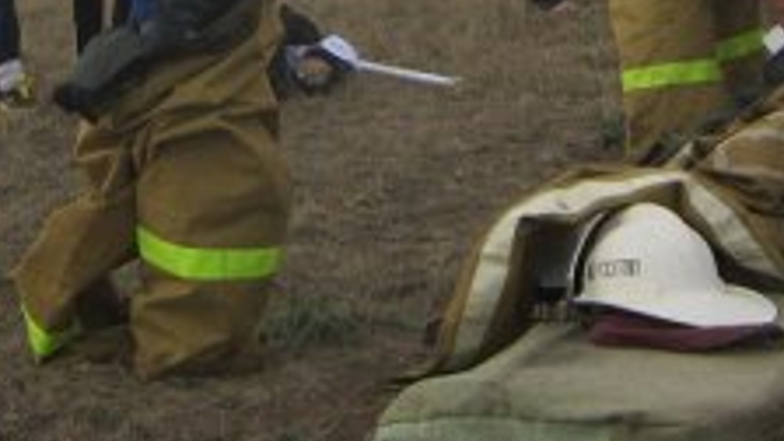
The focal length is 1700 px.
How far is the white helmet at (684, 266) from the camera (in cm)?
330.1
